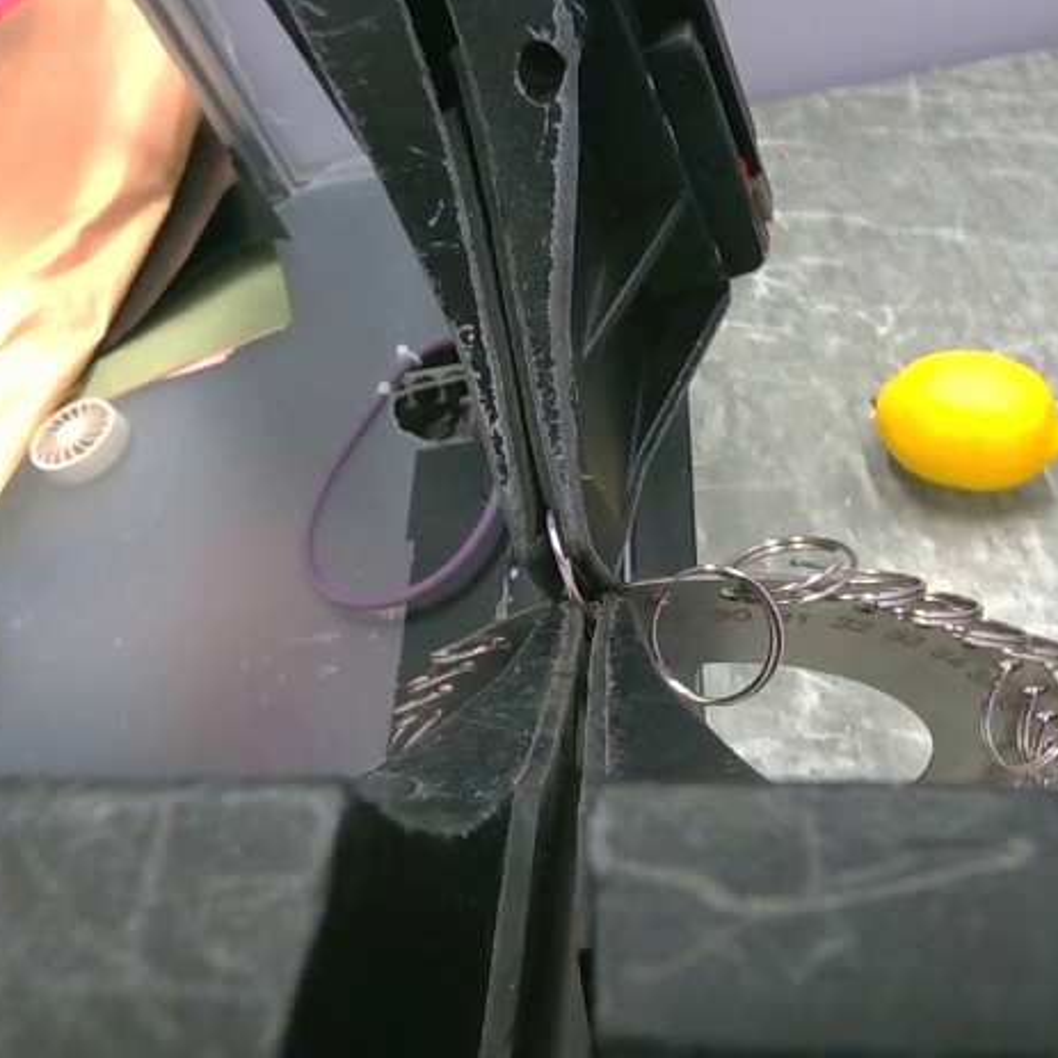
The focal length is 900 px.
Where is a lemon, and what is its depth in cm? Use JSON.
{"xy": [967, 419], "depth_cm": 41.9}
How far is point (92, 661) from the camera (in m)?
0.511
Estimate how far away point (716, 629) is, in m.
0.163
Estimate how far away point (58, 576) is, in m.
0.556
